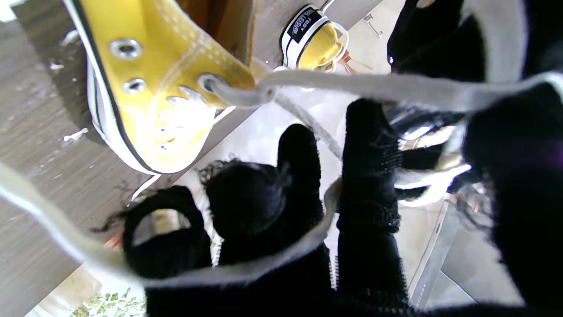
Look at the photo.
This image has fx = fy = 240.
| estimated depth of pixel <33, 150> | 5.2 inches. |
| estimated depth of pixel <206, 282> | 3.0 inches. |
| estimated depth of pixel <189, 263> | 3.1 inches. |
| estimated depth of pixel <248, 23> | 3.4 inches. |
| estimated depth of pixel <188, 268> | 3.1 inches. |
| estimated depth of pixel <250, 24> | 3.4 inches. |
